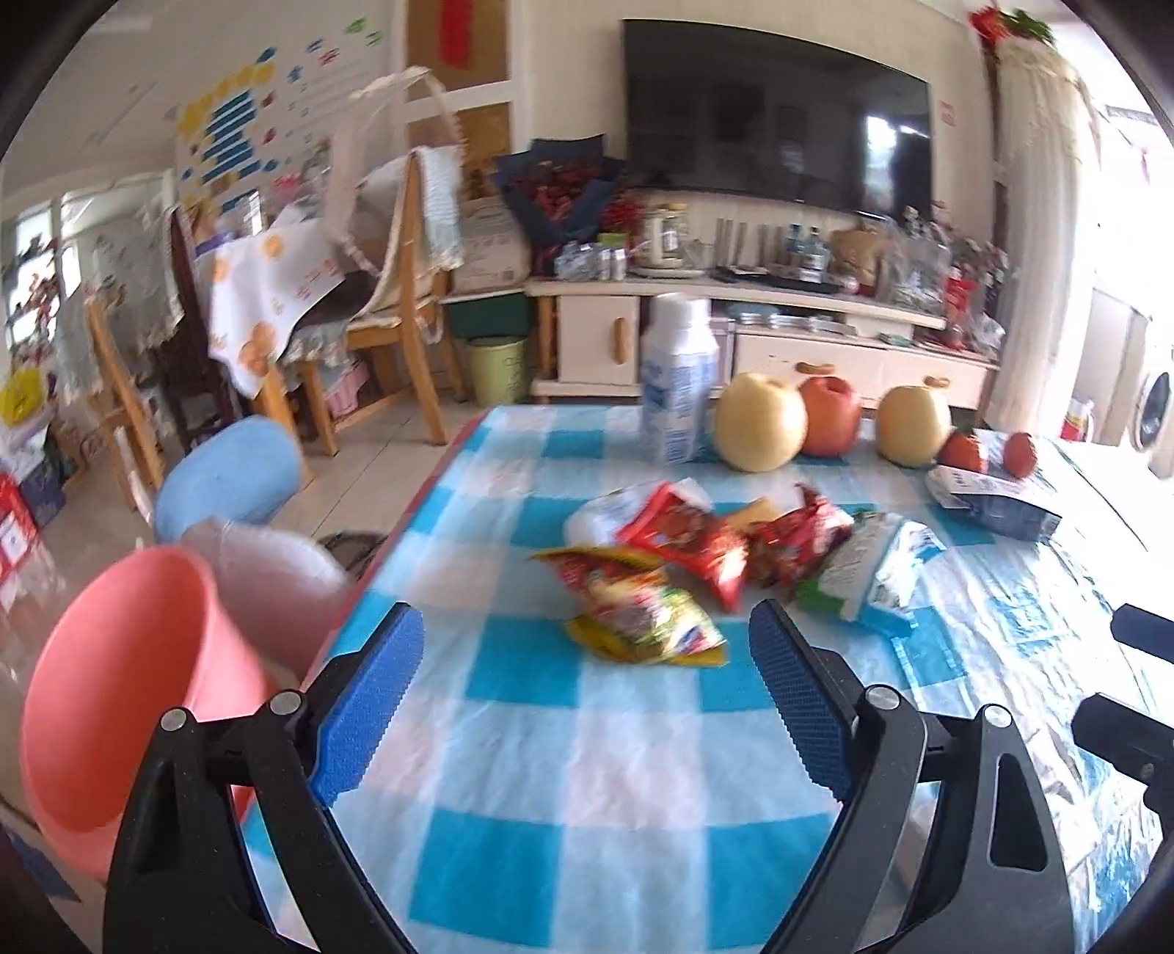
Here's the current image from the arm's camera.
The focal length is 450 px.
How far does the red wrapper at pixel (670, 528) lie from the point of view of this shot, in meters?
0.253
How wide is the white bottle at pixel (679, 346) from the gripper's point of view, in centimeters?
5.8
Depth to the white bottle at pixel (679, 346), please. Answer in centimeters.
31.2
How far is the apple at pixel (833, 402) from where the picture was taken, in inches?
13.4
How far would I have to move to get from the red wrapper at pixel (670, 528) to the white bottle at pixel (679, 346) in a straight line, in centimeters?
13.9
